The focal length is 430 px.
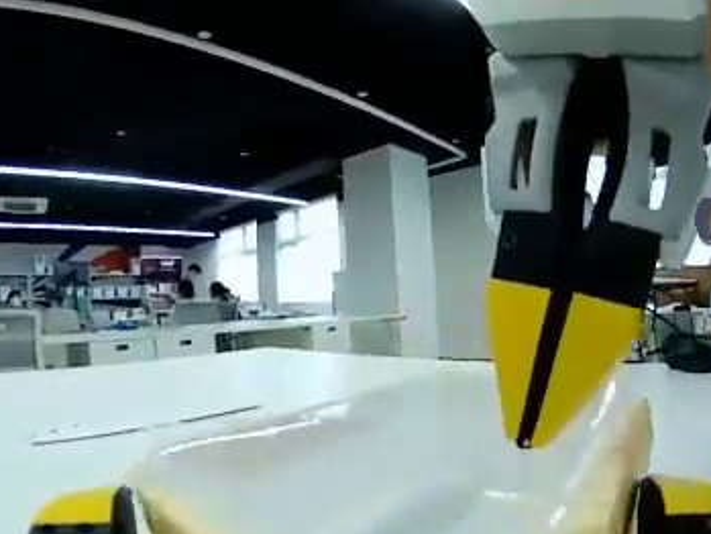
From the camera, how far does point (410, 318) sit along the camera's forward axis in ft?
14.261

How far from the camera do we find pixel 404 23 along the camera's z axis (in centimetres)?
277.4

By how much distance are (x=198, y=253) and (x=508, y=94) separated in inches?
244.95

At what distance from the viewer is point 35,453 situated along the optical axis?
0.956 feet

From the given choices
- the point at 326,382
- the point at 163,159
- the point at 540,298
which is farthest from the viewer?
the point at 163,159

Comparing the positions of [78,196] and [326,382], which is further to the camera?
[78,196]

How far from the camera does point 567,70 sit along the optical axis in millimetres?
105

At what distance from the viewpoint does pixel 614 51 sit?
0.092m

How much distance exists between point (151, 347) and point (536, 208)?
8.315 ft

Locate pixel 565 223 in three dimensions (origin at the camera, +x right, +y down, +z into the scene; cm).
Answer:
(5.7, -1.3, 10.8)

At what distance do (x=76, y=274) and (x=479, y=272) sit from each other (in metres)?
5.272

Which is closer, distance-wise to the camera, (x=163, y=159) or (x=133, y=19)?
(x=133, y=19)

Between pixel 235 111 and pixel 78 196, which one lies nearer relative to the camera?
pixel 235 111

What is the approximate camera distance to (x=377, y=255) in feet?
14.710

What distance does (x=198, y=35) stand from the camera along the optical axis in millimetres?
2462

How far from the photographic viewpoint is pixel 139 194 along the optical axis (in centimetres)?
537.9

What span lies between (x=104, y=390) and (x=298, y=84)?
3.390m

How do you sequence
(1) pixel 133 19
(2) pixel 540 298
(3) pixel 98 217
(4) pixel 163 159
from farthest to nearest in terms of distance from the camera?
(3) pixel 98 217 > (4) pixel 163 159 > (1) pixel 133 19 > (2) pixel 540 298

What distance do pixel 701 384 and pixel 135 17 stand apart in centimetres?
324.5

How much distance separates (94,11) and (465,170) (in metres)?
4.280

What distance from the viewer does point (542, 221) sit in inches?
4.38

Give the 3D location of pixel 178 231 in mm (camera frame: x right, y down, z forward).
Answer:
(-2572, -536, 5857)

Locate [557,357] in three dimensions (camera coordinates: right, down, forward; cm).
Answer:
(5.5, 2.4, 10.6)
